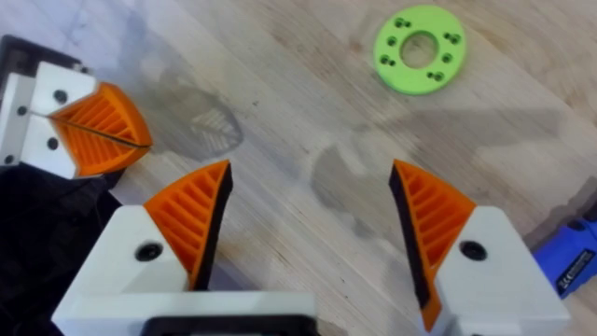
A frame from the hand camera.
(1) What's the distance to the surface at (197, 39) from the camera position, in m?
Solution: 0.435 meters
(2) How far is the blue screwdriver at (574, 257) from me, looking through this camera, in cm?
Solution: 31.8 centimeters
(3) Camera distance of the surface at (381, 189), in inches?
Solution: 15.6 inches
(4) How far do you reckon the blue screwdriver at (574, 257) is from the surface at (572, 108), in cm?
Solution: 14.5 centimeters
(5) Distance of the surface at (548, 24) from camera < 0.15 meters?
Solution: nope
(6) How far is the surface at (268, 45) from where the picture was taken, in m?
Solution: 0.412 meters
